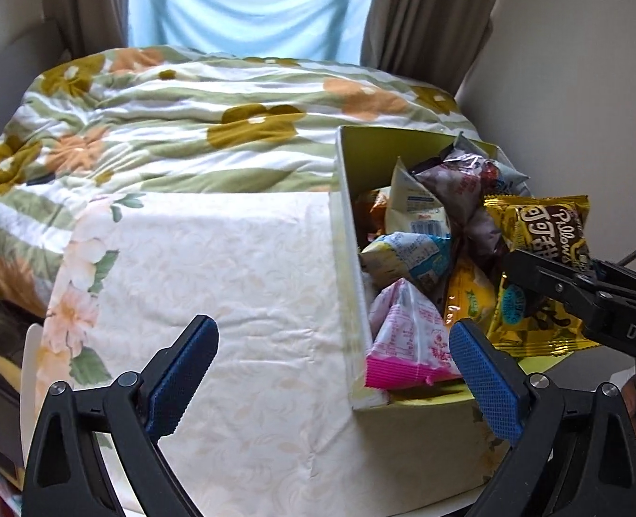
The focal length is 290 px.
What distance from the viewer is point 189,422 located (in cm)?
25.2

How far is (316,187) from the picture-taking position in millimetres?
681

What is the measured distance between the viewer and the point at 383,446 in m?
0.262

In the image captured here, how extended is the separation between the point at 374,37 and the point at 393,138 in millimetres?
1096

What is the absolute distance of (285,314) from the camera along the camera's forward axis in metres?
0.331

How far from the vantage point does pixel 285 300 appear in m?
0.340

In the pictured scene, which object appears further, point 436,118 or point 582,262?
point 436,118

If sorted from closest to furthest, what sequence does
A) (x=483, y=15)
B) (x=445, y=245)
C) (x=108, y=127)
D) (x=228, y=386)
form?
(x=445, y=245) → (x=228, y=386) → (x=108, y=127) → (x=483, y=15)

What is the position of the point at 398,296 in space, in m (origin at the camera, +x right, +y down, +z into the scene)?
(0.062, 0.030, 0.219)

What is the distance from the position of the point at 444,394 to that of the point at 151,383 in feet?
0.680

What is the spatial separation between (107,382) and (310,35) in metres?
1.560

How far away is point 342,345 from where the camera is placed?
0.320 meters

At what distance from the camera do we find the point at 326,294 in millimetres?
350

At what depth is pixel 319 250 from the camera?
0.382m

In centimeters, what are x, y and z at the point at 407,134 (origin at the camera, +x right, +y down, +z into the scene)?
(11.7, -16.3, 34.5)

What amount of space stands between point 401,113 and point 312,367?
0.903 meters

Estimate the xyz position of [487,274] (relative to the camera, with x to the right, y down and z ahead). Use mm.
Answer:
(174, 19, 263)

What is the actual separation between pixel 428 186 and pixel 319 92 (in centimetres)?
76.6

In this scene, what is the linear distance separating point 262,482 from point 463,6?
1648 millimetres

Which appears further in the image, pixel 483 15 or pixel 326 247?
pixel 483 15

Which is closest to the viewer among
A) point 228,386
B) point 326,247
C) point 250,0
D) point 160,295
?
point 228,386

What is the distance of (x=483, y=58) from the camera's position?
3.105 ft

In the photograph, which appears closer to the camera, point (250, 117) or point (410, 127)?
point (250, 117)
